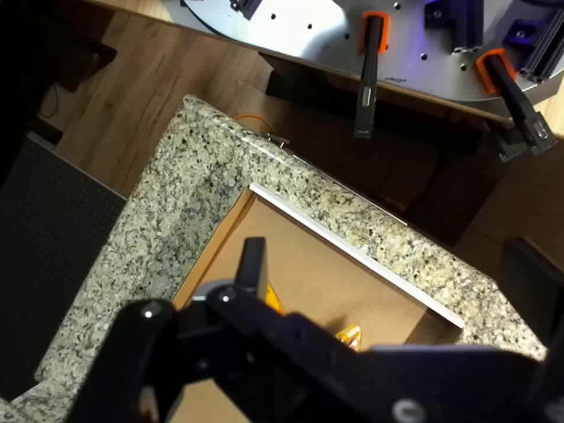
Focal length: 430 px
Query: Quick one: point 425,336 or point 192,62, which is farther out from the camera?
Result: Point 192,62.
Query: Distance of point 79,63 relative to point 123,255?
Result: 1.26 meters.
Query: Can you tell me which is farther away, point 123,255 or point 79,63?
Result: Point 79,63.
